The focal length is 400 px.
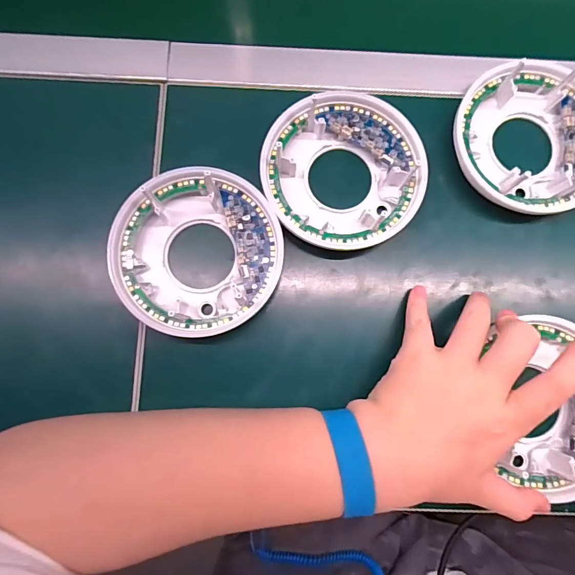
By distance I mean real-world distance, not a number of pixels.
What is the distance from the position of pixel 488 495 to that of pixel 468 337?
0.343ft

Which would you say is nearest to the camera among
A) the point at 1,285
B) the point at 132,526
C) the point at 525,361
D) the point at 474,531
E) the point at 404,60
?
the point at 132,526

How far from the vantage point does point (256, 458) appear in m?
0.259

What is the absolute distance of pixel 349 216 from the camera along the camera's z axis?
0.335 m

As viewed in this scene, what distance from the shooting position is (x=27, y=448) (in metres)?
0.250

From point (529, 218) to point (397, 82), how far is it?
167 mm

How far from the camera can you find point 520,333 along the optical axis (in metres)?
0.264

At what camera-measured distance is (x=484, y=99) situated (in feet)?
1.150

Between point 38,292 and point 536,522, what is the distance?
55.8 centimetres

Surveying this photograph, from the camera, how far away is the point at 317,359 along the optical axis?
1.061 ft

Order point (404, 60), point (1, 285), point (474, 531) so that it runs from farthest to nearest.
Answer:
point (474, 531)
point (404, 60)
point (1, 285)

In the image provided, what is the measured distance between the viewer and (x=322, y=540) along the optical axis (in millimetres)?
432

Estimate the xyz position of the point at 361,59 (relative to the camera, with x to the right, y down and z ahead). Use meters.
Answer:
(0.066, -0.205, 0.361)

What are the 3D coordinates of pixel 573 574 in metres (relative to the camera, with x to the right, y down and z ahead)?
(0.294, 0.295, 0.413)

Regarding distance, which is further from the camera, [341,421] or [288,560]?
[288,560]

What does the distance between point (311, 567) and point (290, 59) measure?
19.20 inches

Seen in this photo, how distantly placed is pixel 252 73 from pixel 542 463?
1.333 ft

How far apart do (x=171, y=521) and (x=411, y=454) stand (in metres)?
0.150

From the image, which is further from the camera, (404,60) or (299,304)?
(404,60)

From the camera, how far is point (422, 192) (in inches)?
12.76

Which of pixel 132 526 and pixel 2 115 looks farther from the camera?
pixel 2 115

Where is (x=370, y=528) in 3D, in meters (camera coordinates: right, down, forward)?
(0.091, 0.262, 0.437)

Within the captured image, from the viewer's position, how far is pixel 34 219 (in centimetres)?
34.8
